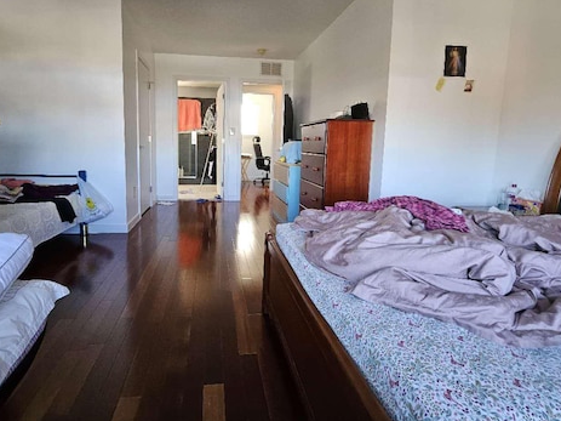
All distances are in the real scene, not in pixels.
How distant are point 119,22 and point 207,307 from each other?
9.65ft

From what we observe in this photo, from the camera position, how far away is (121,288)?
2.20 meters

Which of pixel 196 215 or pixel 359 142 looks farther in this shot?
pixel 196 215

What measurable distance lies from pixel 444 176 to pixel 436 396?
2642mm

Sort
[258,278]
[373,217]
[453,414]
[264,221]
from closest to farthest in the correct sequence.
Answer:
[453,414] < [373,217] < [258,278] < [264,221]

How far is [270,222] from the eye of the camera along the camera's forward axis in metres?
4.29

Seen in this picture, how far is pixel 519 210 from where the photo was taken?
8.66ft

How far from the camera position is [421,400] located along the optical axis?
68 cm

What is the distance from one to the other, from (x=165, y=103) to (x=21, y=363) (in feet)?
15.8

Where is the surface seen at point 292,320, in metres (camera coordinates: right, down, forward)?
(0.04, 0.45, 1.40)

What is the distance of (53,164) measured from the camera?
3.15 metres

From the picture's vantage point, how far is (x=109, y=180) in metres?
3.34

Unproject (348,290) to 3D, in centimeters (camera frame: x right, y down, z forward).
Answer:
(21, 25, 108)

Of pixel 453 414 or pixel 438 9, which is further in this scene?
pixel 438 9

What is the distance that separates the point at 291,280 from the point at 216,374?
21.1 inches

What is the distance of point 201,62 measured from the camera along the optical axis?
16.4 feet

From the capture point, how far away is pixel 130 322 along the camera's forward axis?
1809 mm

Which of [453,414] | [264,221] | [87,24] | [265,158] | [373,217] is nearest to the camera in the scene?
[453,414]

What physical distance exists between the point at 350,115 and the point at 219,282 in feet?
6.26

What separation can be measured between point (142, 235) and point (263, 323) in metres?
2.11

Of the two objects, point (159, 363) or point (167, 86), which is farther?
point (167, 86)

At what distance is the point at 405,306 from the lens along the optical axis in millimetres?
964

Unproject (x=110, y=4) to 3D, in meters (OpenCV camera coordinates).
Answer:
(-1.71, -2.08, 2.94)
